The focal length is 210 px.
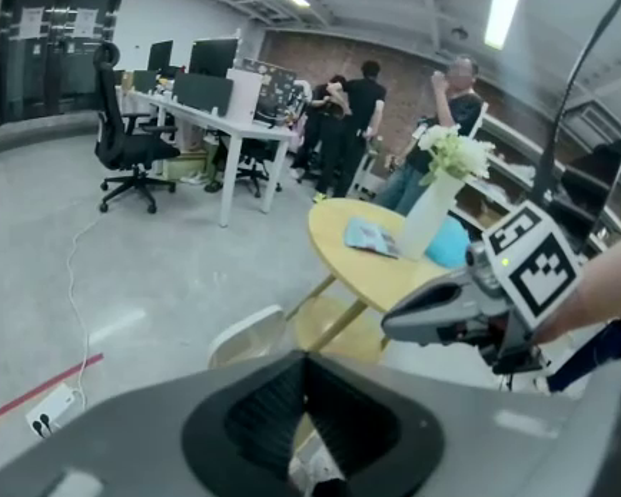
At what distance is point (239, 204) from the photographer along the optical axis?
190.1 cm

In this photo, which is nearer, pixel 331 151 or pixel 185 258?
pixel 185 258

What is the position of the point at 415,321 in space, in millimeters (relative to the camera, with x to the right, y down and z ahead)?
(105, 72, 198)

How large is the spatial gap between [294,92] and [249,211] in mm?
1259

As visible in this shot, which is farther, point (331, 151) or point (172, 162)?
point (331, 151)

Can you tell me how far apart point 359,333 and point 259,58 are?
541.6 cm

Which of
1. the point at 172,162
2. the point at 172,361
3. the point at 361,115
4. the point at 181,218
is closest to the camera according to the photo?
the point at 172,361

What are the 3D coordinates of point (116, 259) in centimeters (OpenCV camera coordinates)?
(-107.6, 6.7, 94.7)

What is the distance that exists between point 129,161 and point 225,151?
82.0 cm

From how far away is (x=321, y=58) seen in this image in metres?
3.19

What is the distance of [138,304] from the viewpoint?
0.84 meters

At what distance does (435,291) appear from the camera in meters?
0.23

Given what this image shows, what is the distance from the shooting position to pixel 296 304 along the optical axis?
48.32 inches

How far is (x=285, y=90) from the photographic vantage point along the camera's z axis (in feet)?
3.98

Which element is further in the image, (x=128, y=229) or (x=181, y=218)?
(x=181, y=218)

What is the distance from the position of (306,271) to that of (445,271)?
1015mm

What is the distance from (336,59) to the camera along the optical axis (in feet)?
10.14

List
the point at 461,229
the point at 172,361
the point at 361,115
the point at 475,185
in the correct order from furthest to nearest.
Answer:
the point at 475,185 > the point at 361,115 > the point at 172,361 > the point at 461,229

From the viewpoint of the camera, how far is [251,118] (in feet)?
3.90

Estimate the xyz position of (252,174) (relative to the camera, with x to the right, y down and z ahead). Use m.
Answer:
(-0.624, -0.810, 2.220)

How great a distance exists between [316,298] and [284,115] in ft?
4.05

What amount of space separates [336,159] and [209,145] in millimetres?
1424

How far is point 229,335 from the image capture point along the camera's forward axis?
321 millimetres
